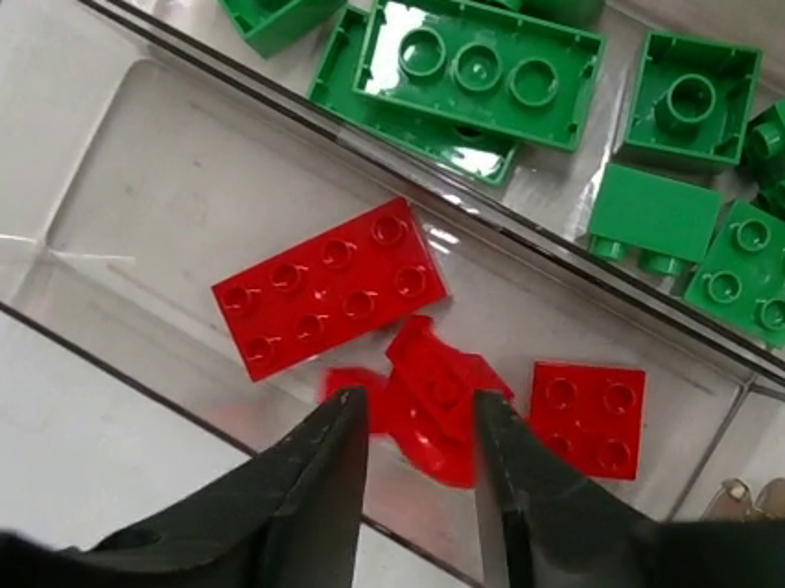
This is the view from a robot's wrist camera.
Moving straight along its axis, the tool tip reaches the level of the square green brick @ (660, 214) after 5.8cm.
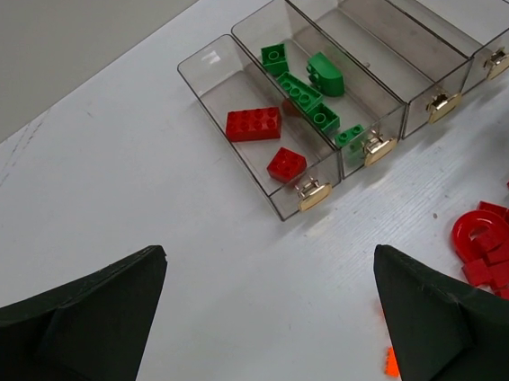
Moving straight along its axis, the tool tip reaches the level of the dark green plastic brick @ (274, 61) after 34.6cm.
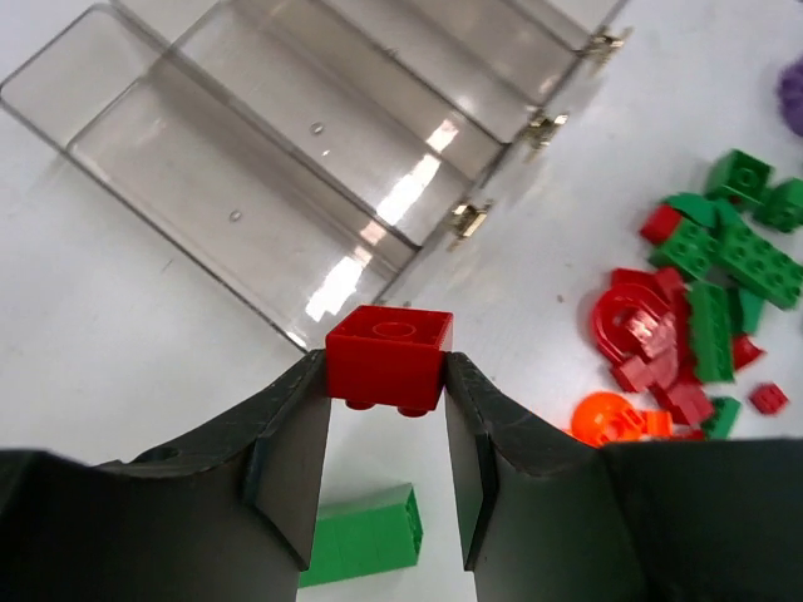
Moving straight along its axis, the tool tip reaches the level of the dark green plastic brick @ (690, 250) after 15.1cm.
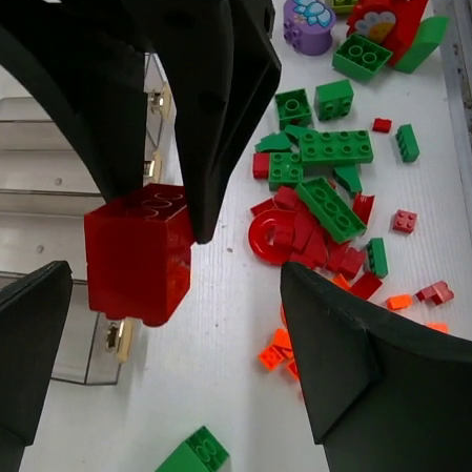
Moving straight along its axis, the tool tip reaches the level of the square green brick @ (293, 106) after 26.9cm.
